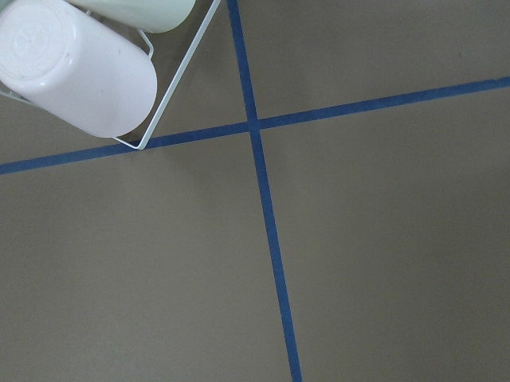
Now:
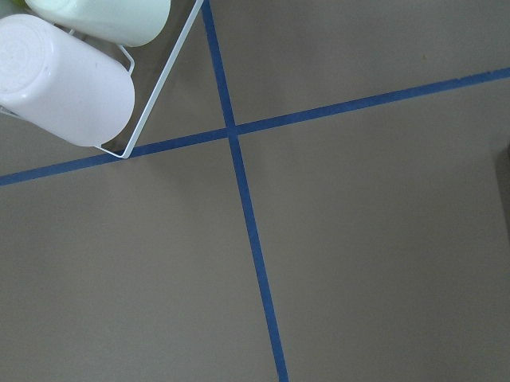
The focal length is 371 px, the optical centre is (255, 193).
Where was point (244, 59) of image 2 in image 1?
[269, 49]
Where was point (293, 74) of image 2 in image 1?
[321, 67]
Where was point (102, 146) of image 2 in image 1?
[119, 137]
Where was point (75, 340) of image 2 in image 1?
[83, 335]
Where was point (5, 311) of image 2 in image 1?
[12, 303]
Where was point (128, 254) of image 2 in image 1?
[141, 249]
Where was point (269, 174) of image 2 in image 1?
[291, 172]
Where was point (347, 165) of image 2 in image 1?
[373, 166]
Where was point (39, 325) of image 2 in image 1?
[47, 318]
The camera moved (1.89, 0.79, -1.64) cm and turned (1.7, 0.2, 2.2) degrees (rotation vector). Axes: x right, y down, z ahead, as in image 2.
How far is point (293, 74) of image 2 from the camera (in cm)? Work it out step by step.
Match in image 1: (321, 67)
Lens distortion: small
Without the rotation = (321, 67) rotated by (-1.7, -0.2, -2.2) degrees = (314, 77)
Parallax in x = 314 − 293 = 21 px
Pixels from centre = 314 − 255 = 59 px
Depth = (focal length × move right − pixels from centre × move ahead) ÷ parallax = (371 × 1.89 − 59 × (-1.64)) ÷ 21 = (701.19 − (-96.76)) ÷ 21 = 797.95 ÷ 21 = 38.0 cm
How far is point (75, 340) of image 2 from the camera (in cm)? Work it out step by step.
Match in image 1: (83, 335)
Lens distortion: small
Without the rotation = (83, 335) rotated by (-1.7, -0.2, -2.2) degrees = (85, 355)
Parallax in y = 355 − 340 = 15 px
Pixels from centre = 355 − 193 = 162 px
Depth = (focal length × move down − pixels from centre × move ahead) ÷ parallax = (371 × 0.79 − 162 × (-1.64)) ÷ 15 = (293.09 − (-265.68)) ÷ 15 = 558.77 ÷ 15 = 37.3 cm
